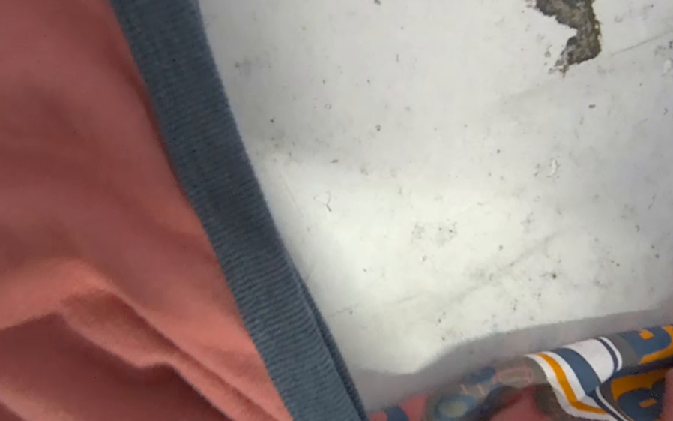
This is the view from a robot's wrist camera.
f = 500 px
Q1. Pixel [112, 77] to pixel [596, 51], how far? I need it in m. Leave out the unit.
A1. 0.146

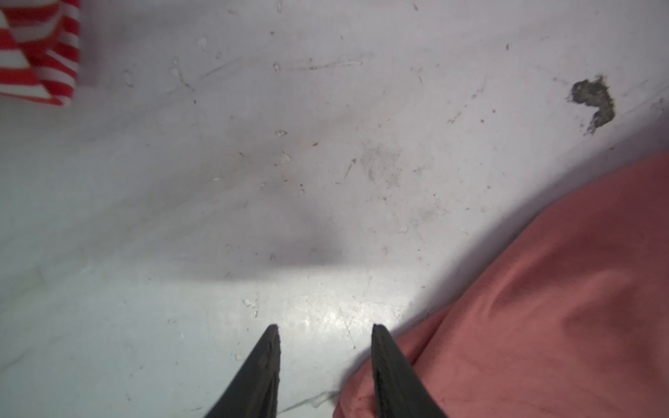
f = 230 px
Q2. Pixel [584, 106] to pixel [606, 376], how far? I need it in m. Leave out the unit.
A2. 0.140

